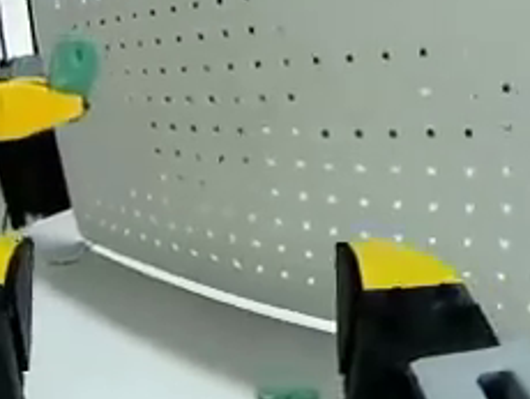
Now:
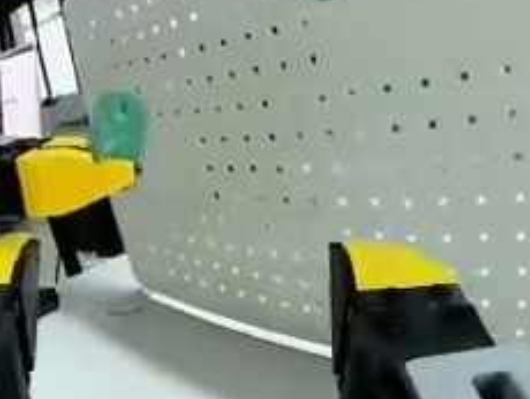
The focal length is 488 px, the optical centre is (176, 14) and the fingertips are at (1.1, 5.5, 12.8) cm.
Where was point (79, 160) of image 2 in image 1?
[37, 91]
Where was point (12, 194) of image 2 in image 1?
out of view
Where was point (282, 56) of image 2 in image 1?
[225, 25]
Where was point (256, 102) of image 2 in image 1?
[200, 66]
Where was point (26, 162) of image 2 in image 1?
out of view
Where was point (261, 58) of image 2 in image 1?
[207, 26]
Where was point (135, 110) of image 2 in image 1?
[89, 57]
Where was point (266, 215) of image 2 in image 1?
[203, 173]
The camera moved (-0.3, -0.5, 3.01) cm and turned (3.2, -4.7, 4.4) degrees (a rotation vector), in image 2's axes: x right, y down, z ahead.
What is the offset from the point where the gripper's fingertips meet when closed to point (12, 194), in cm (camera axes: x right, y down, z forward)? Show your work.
Match in image 1: out of view, so can't triangulate
Depth by eye ≈ 18.4 cm
Right of the camera ≈ -6.8 cm
Down from the camera ≈ 7.5 cm
From the fingertips = (right, down, depth) - fingertips = (-6.8, 7.5, 18.4) - (1.1, 5.5, 12.8) = (-7.9, 2.0, 5.6) cm
Between the fingers? no
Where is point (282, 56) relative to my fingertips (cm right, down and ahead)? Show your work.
Match in image 1: (225, 25)
Lens distortion: too large to triangulate
Depth by eye ≈ 33.8 cm
Right of the camera ≈ 7.5 cm
Down from the camera ≈ 3.0 cm
From the fingertips = (right, down, depth) - fingertips = (7.5, 3.0, 33.8) - (1.1, 5.5, 12.8) = (6.4, -2.5, 21.0) cm
Between the fingers? no
